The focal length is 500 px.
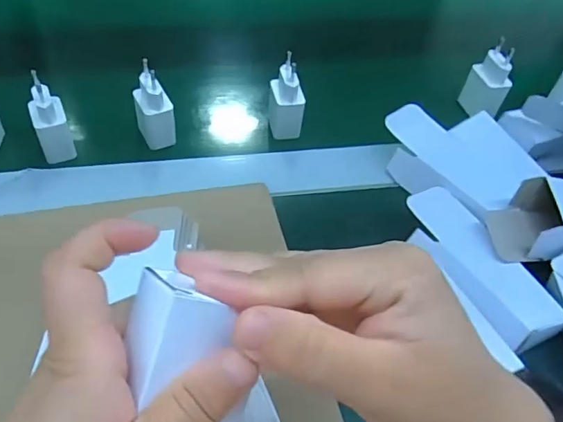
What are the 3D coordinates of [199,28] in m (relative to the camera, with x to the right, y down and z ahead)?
(-0.169, -0.374, 1.023)

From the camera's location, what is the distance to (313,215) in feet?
1.37

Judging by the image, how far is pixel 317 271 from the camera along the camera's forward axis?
171 millimetres

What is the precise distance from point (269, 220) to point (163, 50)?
2.267 feet

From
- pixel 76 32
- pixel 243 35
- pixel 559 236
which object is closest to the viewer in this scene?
pixel 559 236

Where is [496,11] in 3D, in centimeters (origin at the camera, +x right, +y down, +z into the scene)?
(90.2, -84.1, 216.7)

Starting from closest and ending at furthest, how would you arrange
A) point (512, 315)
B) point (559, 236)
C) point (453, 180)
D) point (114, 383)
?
point (114, 383), point (512, 315), point (559, 236), point (453, 180)

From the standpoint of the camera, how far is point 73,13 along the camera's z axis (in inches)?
31.17

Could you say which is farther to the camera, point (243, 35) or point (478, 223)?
point (243, 35)

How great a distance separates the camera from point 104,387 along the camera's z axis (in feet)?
0.49

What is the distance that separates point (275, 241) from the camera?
401 millimetres

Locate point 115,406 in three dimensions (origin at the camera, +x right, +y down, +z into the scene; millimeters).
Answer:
(-51, 60, 150)

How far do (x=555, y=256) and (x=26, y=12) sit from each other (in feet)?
2.48

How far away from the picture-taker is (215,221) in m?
0.41

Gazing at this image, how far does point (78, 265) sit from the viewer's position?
0.530 ft

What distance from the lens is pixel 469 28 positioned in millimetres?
2289

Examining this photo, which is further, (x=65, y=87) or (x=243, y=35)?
(x=243, y=35)

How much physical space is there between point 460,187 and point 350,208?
0.297 ft

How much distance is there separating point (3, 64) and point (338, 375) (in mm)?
785

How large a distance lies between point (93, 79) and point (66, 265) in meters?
0.80

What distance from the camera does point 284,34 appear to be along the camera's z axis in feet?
4.06

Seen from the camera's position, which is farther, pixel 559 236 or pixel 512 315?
pixel 559 236

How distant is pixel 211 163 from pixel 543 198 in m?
0.27
